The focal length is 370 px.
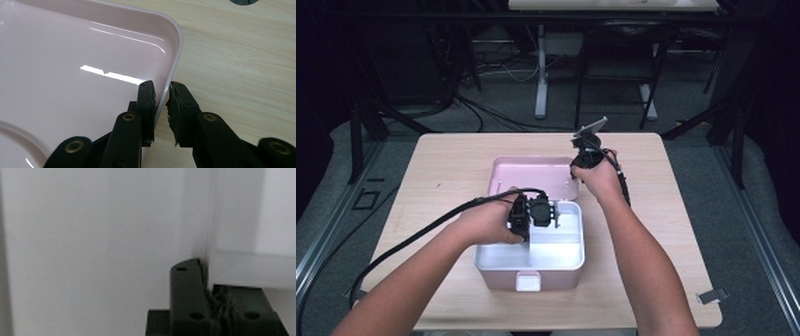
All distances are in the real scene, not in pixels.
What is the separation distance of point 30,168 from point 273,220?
0.107 meters

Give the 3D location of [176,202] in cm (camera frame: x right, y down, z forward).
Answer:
(1.3, -2.1, 15.9)

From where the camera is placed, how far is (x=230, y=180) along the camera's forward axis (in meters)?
0.150

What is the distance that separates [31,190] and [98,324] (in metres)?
0.069

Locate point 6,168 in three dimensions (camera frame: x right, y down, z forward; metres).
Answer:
(-0.062, -0.036, 0.169)

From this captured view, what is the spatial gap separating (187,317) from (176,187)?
0.283ft

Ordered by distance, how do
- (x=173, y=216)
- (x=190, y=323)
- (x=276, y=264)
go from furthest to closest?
(x=173, y=216) > (x=276, y=264) > (x=190, y=323)

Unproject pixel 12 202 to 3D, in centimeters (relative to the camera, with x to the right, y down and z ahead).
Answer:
(-6.0, -2.2, 17.3)

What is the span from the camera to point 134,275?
171mm

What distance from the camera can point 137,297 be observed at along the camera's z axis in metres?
0.173

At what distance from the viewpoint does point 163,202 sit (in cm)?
16.0

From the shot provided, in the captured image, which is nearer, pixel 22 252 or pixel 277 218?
pixel 277 218

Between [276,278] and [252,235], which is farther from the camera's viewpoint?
[252,235]

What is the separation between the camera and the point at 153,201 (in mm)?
161

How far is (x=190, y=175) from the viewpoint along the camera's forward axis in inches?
6.10

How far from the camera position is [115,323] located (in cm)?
17.9

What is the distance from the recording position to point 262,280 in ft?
0.348

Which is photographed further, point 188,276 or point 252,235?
point 252,235

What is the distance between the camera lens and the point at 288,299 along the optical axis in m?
0.149

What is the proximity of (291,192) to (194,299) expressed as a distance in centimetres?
8.1

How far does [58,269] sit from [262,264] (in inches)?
3.79

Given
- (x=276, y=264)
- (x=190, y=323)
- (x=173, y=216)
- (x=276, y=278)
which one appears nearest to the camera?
(x=190, y=323)

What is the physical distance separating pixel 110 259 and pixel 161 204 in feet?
0.115
